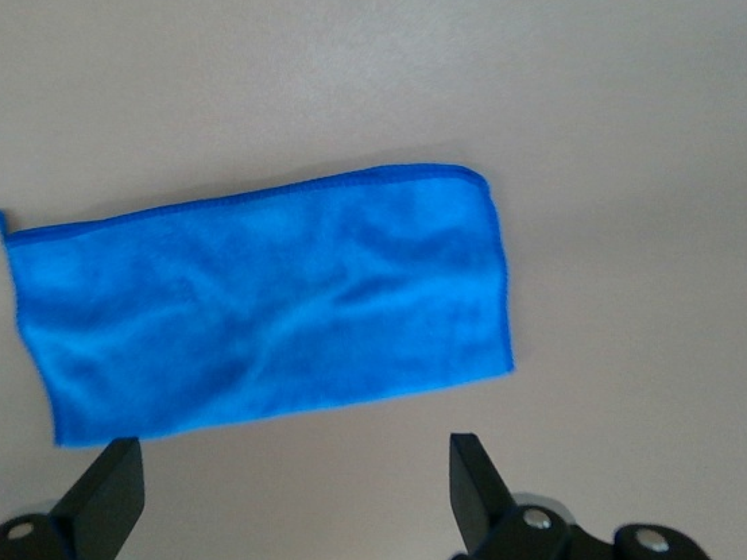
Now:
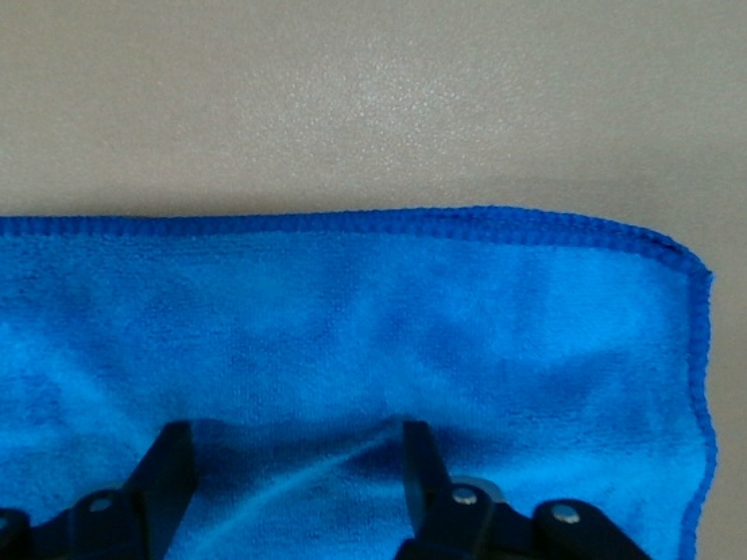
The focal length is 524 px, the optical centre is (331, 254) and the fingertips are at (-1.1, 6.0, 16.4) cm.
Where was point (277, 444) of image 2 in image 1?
[297, 294]
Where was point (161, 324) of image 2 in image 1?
[234, 246]
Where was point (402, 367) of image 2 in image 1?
[350, 249]
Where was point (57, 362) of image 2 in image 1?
[189, 271]
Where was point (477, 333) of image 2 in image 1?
[384, 228]
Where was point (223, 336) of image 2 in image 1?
[263, 248]
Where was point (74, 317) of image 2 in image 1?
[194, 249]
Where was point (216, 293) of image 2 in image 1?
[257, 228]
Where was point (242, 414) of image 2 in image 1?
[278, 283]
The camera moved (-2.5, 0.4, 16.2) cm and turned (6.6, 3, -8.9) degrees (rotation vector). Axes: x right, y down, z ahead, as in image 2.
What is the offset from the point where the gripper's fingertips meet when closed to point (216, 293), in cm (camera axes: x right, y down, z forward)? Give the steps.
Match in image 1: (257, 228)
Lens distortion: small, but the point shifts too little to triangulate reliably
Depth by eye: about 14.6 cm
Right of the camera = (x - centre x) * depth / focal length = (216 - 331) * 14.6 / 524 = -3.2 cm
Down from the camera = (y - centre y) * depth / focal length = (293 - 254) * 14.6 / 524 = 1.1 cm
From the fingertips = (right, down, depth) - fingertips = (-3.2, 1.1, 14.6) - (-1.1, 6.0, 16.4) = (-2.1, -4.9, -1.8) cm
Would the fingertips close on that exact spot? no
